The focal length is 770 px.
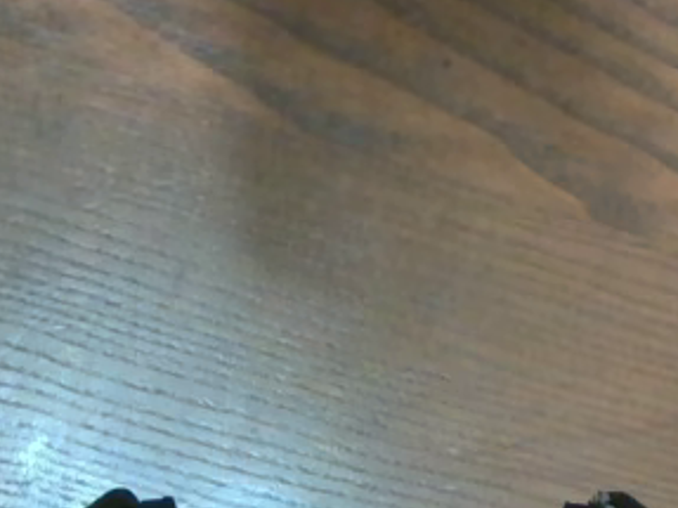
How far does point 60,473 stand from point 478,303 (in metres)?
0.120

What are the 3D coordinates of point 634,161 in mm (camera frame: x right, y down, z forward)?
(82, -26, 211)

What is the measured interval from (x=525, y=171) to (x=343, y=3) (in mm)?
66

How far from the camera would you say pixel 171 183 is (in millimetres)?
198

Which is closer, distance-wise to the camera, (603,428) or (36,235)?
(36,235)

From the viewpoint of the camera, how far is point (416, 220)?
20.6 centimetres

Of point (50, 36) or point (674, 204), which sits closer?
point (50, 36)

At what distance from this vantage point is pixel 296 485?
0.691ft

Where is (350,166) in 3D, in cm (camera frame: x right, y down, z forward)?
(0.3, -2.3, 20.3)

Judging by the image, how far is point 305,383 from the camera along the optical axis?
0.208 meters

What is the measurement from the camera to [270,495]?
210mm

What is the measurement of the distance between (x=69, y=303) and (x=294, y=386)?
0.062 metres

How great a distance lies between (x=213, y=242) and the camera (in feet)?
0.659

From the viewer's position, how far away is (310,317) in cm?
20.6

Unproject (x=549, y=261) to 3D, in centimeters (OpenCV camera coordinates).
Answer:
(5.9, 0.2, 21.1)

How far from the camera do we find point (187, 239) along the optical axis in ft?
0.656

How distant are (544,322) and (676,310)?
0.132 feet

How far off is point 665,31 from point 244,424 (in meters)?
0.157

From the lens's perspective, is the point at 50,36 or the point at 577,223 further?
the point at 577,223

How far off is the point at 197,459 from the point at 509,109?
126mm

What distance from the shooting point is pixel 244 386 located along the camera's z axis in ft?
0.675
